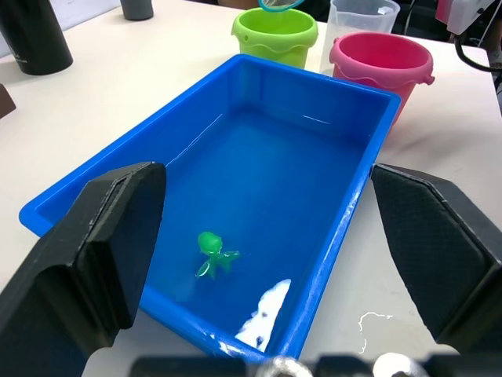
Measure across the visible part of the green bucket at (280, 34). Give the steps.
Physical span ≈ 10.4 cm
Edges: (234, 22), (314, 43)
Span in the image = √((314 - 234)² + (43 - 22)²) = 83 px
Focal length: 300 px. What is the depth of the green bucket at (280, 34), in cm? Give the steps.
Depth = focal length · physical span / span in the image = 300 · 10.4 / 83 = 37.6 cm
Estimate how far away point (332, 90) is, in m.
0.321
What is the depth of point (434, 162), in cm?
32.3
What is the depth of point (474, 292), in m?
0.057
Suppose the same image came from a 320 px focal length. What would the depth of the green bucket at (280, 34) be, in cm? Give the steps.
Depth = focal length · physical span / span in the image = 320 · 10.4 / 83 = 40.1 cm
